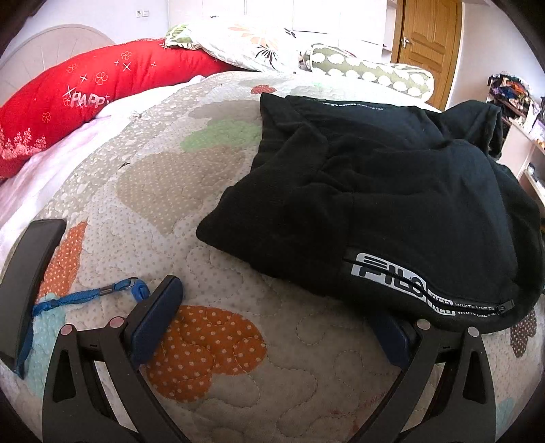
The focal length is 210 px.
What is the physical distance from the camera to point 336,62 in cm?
43.5

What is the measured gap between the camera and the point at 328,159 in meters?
0.146

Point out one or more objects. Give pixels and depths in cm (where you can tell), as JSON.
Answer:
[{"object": "black phone", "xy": [27, 283]}, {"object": "red bolster", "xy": [85, 95]}, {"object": "quilted bed", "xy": [204, 341], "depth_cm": 8.1}, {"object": "blue strap", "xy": [85, 296]}]

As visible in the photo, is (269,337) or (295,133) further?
(295,133)

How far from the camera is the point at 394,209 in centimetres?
9.7

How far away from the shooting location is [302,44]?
22.56 inches

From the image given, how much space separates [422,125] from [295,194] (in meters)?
0.293

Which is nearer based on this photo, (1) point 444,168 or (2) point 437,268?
(2) point 437,268

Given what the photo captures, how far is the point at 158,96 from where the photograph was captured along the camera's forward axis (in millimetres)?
346

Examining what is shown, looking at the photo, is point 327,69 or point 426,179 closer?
point 426,179

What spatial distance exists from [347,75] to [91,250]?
65.8 cm

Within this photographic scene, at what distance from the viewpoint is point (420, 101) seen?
0.420 meters

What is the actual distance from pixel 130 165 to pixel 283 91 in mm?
287

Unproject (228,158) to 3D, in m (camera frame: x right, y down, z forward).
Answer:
(-0.037, -0.057, 0.178)

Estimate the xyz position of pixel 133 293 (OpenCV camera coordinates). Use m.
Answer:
(-0.073, 0.038, 0.091)

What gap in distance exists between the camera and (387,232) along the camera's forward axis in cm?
9.0

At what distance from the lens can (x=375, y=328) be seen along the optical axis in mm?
80

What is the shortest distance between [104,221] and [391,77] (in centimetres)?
70.2
